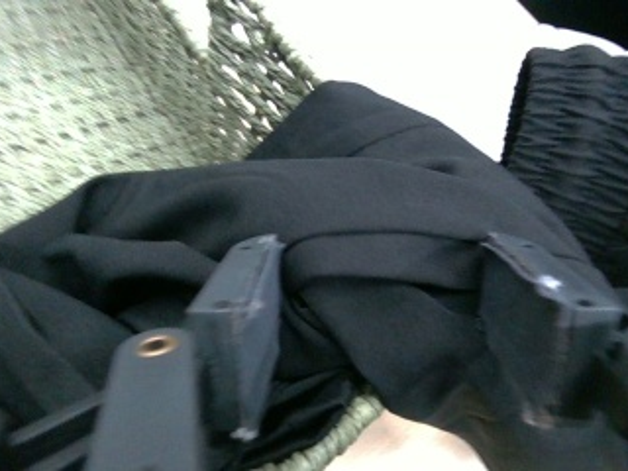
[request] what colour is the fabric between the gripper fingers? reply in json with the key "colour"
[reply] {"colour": "black"}
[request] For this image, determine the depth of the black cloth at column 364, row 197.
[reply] Estimated at 102 mm.
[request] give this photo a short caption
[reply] gripper reaching for clothing by a woven basket
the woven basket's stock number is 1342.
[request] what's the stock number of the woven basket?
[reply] 1342
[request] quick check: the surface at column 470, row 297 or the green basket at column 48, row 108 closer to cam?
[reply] Pretty sure it's the surface at column 470, row 297.
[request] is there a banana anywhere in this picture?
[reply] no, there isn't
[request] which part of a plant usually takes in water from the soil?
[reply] the roots
